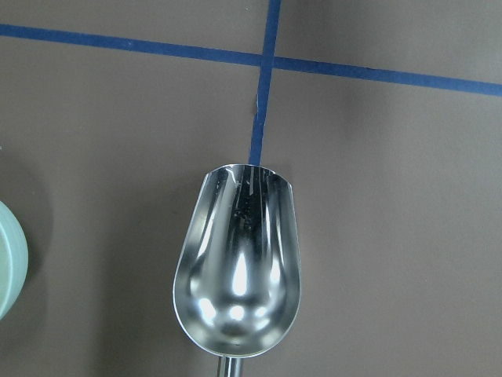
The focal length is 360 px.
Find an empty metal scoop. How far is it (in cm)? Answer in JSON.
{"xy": [234, 258], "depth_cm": 28.5}
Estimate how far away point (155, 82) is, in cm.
31.0
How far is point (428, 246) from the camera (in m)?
0.313
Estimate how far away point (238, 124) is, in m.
0.311
